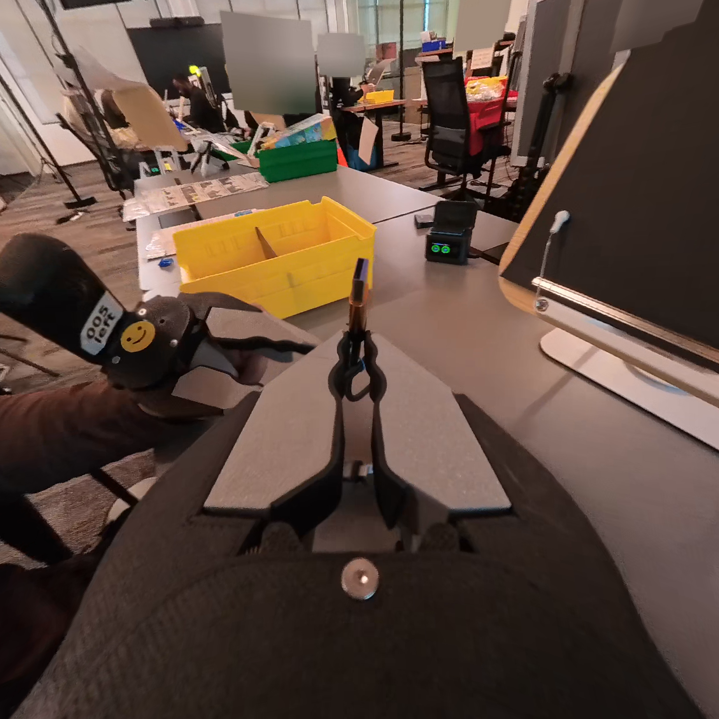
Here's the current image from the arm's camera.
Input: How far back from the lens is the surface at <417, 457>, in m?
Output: 0.075 m
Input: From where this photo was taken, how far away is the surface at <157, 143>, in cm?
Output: 149.2 cm
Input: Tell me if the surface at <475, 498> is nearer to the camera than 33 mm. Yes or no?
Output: no
